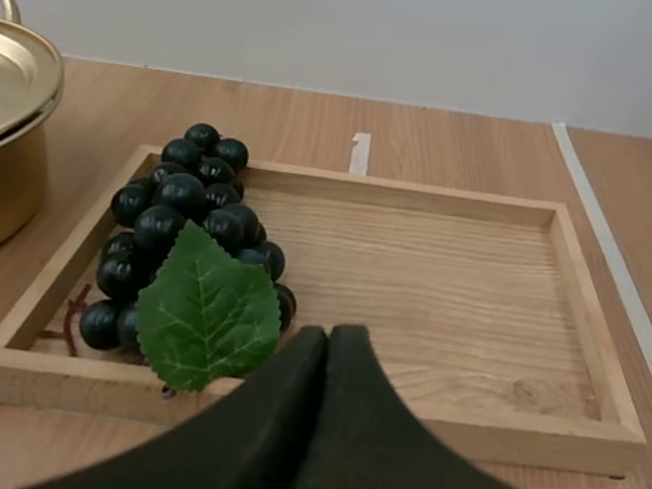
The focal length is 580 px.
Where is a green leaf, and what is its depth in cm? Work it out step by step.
Location: (209, 305)
Opposite edges: (165, 384), (245, 264)
Apparent size = √((245 - 165)² + (384 - 264)²) = 144 px
True size ≈ 5.1 cm
Depth = focal length · true size / apparent size = 580 · 5.1 / 144 = 20.5 cm
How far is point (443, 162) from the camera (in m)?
0.421
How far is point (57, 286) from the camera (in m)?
0.254
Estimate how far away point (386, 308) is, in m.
0.286
